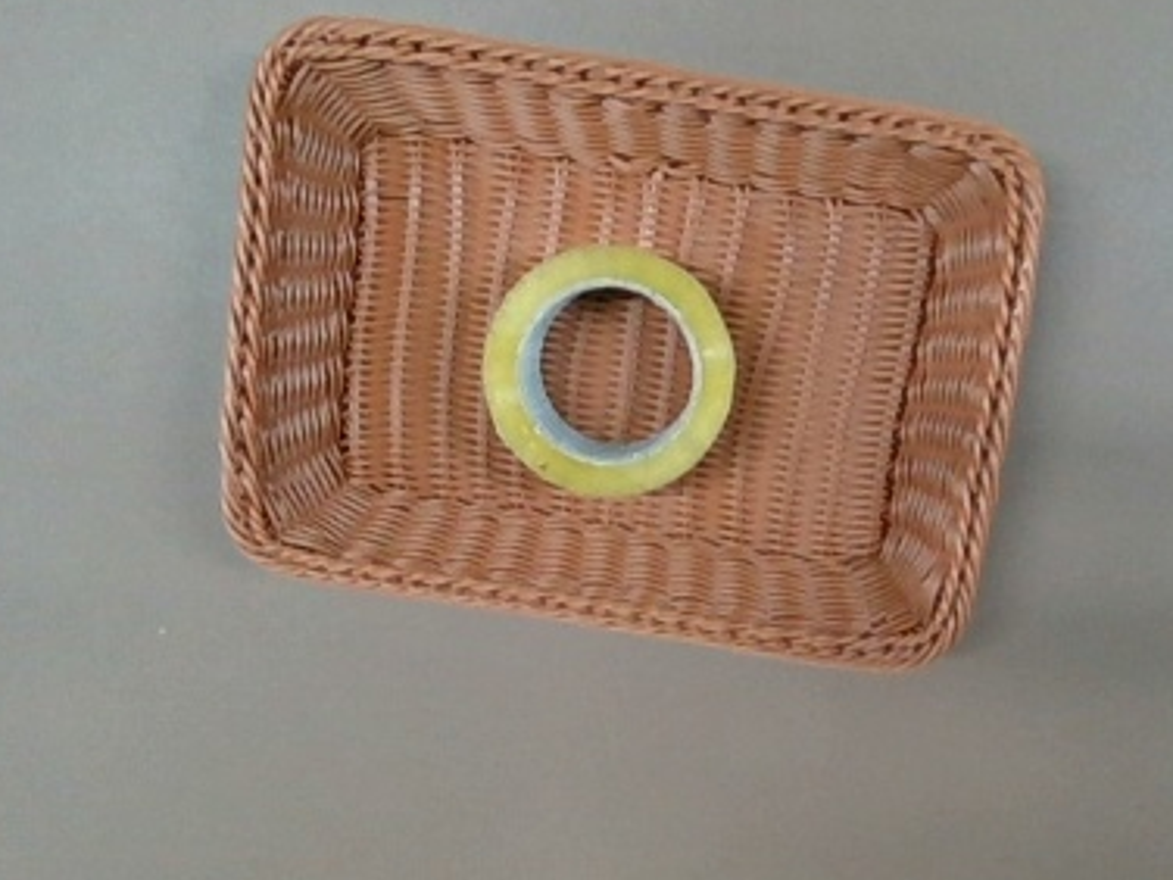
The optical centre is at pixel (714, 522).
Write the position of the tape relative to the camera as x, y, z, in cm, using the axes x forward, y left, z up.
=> (55.8, 5.4, 2.4)
